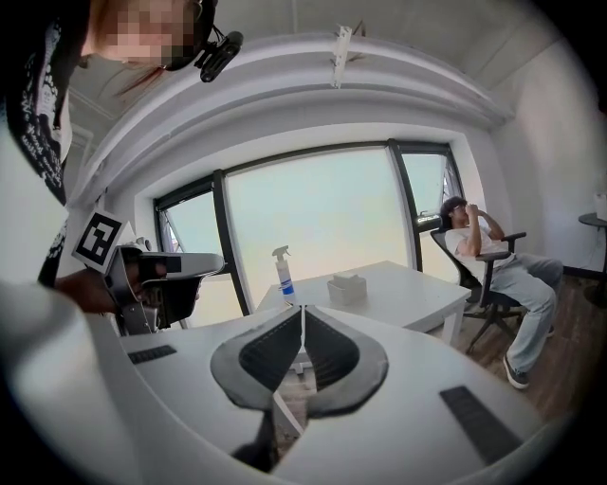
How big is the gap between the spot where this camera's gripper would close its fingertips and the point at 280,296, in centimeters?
64.6

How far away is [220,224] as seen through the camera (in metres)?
1.161

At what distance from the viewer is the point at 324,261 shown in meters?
1.240

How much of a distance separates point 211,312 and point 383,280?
1616mm

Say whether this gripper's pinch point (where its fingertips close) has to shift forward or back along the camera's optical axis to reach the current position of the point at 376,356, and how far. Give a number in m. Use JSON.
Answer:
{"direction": "back", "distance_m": 0.058}

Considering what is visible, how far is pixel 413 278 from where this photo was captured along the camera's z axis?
21.15 inches

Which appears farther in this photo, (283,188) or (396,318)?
(283,188)

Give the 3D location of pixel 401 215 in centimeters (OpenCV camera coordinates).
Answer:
(92.3, -22.2, 119.8)

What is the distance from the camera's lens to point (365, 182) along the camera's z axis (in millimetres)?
1205

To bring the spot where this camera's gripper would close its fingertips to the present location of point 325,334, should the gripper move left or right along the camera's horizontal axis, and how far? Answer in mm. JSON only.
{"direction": "right", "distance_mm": 21}

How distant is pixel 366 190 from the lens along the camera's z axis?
1.208 m

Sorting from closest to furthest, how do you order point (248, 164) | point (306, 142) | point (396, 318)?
point (396, 318)
point (306, 142)
point (248, 164)

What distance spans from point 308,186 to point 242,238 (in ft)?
2.489

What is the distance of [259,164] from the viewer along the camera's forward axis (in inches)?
45.91

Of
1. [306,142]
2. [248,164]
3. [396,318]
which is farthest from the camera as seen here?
[248,164]

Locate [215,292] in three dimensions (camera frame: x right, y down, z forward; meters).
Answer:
(-0.881, 0.534, 1.262)

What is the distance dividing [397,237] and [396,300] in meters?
1.000

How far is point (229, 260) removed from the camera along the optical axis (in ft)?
3.835

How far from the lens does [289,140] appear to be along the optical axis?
976 mm

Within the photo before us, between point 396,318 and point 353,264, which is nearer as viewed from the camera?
point 396,318

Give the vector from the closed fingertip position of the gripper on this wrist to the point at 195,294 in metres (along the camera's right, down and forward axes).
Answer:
(-0.158, 0.031, 0.075)

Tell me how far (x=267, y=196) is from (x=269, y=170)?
243 millimetres

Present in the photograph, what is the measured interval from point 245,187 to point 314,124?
79.3 cm

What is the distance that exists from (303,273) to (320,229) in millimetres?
409

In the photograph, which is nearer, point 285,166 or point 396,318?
point 396,318

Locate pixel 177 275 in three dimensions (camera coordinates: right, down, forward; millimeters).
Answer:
(-154, 44, 140)

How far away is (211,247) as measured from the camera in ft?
4.278
